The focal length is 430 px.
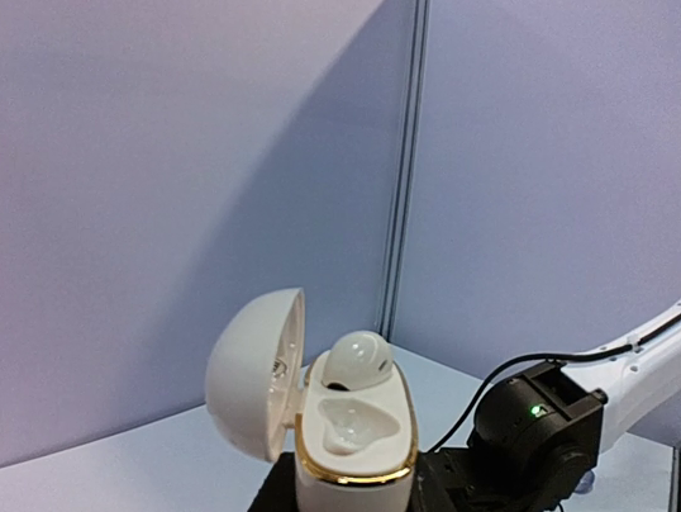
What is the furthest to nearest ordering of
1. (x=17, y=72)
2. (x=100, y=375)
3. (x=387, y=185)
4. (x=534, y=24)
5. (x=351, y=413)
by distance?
(x=387, y=185) > (x=534, y=24) > (x=100, y=375) > (x=17, y=72) > (x=351, y=413)

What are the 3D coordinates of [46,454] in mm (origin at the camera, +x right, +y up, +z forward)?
(-413, -279, 465)

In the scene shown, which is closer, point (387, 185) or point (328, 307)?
point (328, 307)

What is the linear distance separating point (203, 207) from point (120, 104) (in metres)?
0.192

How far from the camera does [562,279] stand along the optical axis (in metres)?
0.762

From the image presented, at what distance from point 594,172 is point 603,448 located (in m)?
0.615

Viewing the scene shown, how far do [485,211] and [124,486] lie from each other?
803 mm

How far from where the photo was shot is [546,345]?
796 mm

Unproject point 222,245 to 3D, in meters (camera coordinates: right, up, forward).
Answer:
(-0.180, 0.016, 0.640)

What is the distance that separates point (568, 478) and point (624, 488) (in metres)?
0.458

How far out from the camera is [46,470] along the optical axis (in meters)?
0.431

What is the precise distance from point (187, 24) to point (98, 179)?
0.779ft

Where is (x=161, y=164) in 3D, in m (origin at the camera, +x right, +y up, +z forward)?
(-0.238, 0.121, 0.531)

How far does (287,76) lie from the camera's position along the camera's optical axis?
0.657 metres

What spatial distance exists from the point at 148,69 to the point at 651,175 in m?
0.818

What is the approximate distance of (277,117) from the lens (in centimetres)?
66.4

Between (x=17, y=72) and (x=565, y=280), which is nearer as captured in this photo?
(x=17, y=72)

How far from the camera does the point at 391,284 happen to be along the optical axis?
1.018 meters

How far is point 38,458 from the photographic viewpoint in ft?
1.491

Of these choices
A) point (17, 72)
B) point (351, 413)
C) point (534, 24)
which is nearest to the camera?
point (351, 413)

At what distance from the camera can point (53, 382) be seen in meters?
0.466

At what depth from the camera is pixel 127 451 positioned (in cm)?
51.2

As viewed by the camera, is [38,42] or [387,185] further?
[387,185]
